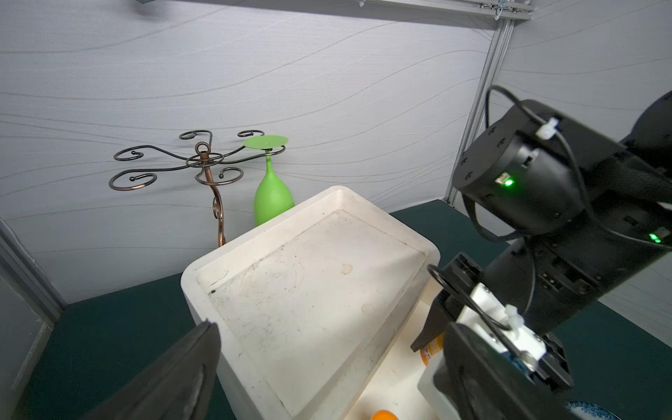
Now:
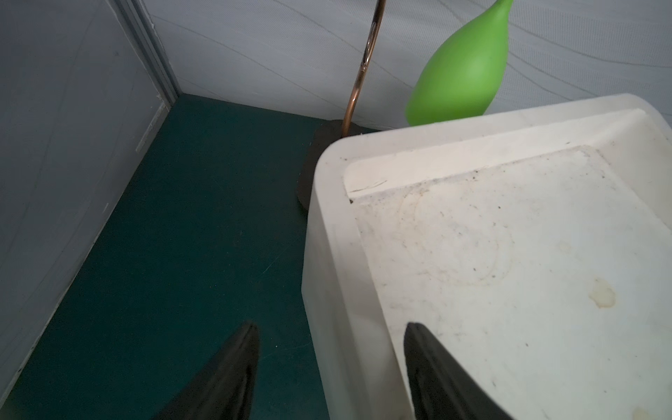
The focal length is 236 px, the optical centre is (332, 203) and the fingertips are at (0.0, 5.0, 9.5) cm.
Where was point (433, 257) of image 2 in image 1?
[263, 293]
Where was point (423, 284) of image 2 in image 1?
[259, 307]
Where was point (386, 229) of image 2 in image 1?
[236, 293]
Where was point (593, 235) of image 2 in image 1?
[338, 245]
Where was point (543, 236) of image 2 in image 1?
[315, 256]
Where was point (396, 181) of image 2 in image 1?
[235, 269]
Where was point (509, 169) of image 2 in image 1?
[300, 237]
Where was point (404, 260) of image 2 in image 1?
[247, 302]
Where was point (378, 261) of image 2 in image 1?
[233, 310]
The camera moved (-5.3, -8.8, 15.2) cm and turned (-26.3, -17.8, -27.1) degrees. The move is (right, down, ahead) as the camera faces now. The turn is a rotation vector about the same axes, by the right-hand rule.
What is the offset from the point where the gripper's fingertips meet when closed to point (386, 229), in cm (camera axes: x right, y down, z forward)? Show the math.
Same point in image 1: (236, 293)
Lens distortion: small, but non-square pixels can throw off triangulation
Depth ≈ 13.8 cm
Right of the camera = (x - centre x) × depth / focal length = (386 - 332) × 13.8 / 236 = 3.2 cm
Down from the camera = (y - centre y) × depth / focal length = (229 - 203) × 13.8 / 236 = 1.5 cm
Offset = (right, down, depth) - fingertips = (3.2, 1.5, 13.8) - (0.0, 5.0, 9.5) = (3.2, -3.5, 4.3) cm
Between the fingers? no
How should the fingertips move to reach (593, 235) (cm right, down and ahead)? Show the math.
Same point in image 1: (338, 245)
Lens distortion: small
Without the rotation = (338, 245) rotated by (26.3, 17.8, 27.1) degrees = (419, 154)
Parallax in x = 419 - 593 = -174 px
Pixels from centre = 419 - 332 = 87 px
Depth = (focal length × move right - pixels from centre × move ahead) / parallax = (236 × (-5.3) - 87 × 15.2) / (-174) = (-1250.8 - 1322.4) / (-174) = -2573.2 / (-174) = 14.8 cm
Right of the camera ≈ 16.5 cm
Down from the camera ≈ 1.9 cm
Offset = (right, down, depth) - fingertips = (16.5, 1.9, 14.8) - (0.0, 5.0, 9.5) = (16.5, -3.1, 5.3) cm
Between the fingers? no
